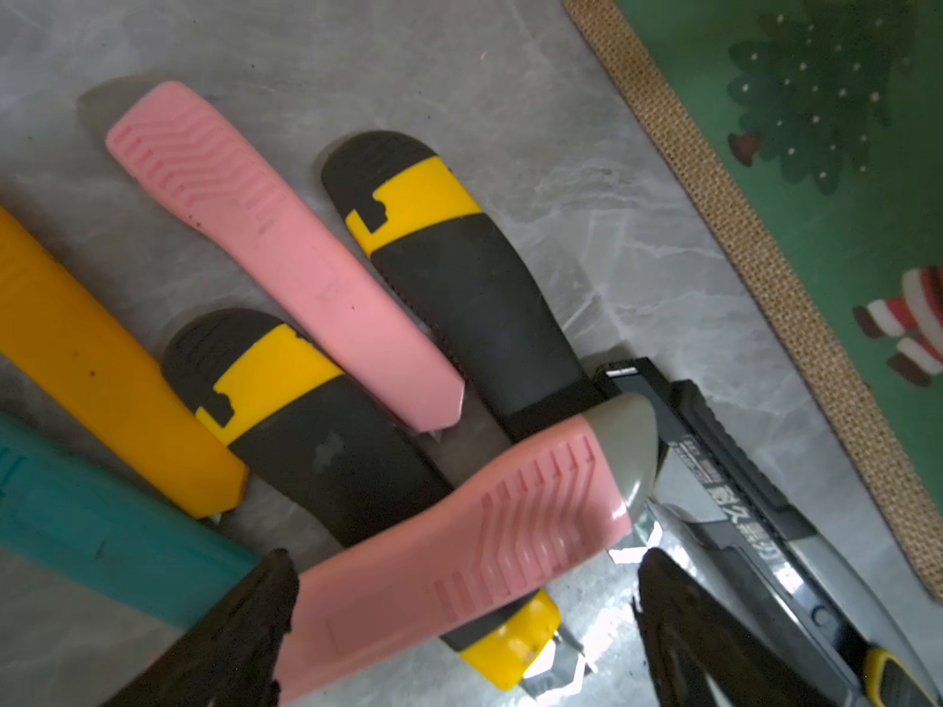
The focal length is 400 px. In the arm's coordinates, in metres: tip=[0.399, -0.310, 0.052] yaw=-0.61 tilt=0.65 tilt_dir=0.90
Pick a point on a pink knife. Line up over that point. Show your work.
Pink knife: at (484, 526)
Where the gripper would land: (463, 555)
Gap right in the picture ≈ 0.006 m
Gap up in the picture ≈ 0.007 m
Picture right, in the arm's axes = (cos(yaw), sin(yaw)) = (cos(-0.61), sin(-0.61)) = (0.820, -0.573)
Picture up, in the arm's axes = (-sin(yaw), cos(yaw)) = (0.573, 0.820)
Move = gap right × picture right + gap up × picture up = 0.006 × (0.820, -0.573) + 0.007 × (0.573, 0.820) = (0.009, 0.002) m
Goal = tip + move = (0.399, -0.310) + (0.009, 0.002) = (0.408, -0.308) m
Distance to move = √(0.009² + 0.002²) = 0.009 m
Lined up already (within 0.02 m)? 0.009 < 0.02, so yes
